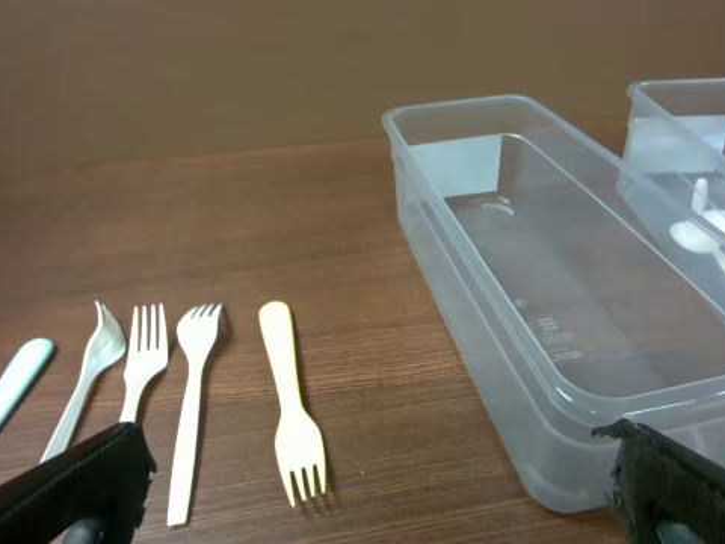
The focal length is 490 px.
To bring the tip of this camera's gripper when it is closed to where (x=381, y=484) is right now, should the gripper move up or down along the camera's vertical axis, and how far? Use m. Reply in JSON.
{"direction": "down", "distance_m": 0.076}

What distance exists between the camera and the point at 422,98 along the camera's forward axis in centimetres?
58.0

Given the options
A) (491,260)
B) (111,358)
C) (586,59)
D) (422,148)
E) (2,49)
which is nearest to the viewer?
(111,358)

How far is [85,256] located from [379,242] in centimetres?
26.0

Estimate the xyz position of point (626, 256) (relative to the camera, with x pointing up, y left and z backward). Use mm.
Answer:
(11, -176, -318)

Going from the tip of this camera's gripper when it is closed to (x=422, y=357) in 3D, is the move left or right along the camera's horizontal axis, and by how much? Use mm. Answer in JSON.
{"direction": "right", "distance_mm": 36}

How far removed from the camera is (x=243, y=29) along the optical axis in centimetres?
51.6

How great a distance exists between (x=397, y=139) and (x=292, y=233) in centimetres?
13.8

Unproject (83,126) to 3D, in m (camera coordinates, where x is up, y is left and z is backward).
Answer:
(0.165, 0.314, -0.565)

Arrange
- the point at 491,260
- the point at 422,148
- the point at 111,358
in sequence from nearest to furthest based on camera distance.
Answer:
the point at 111,358, the point at 491,260, the point at 422,148

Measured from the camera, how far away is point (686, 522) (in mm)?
72

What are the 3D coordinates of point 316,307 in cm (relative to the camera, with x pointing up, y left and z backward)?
(-2.6, 3.3, -36.5)

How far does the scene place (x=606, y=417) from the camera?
16.9 centimetres

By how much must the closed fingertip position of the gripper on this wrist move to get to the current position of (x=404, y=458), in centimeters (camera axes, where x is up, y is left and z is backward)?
(-6.7, -1.9, -16.8)

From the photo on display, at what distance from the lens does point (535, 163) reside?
408 millimetres

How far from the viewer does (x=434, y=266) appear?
1.078ft

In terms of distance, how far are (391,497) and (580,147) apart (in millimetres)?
261

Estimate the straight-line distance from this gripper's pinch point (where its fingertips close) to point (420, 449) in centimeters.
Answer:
18.5

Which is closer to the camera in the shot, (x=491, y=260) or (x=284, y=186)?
(x=491, y=260)

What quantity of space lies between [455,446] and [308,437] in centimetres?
8.1

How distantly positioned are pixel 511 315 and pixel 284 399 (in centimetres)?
15.3

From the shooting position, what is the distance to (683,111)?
43.7 centimetres

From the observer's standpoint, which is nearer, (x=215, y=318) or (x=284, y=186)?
(x=215, y=318)

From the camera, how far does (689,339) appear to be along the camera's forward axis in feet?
0.937

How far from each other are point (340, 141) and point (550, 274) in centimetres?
32.7

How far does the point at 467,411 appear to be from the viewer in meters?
0.284
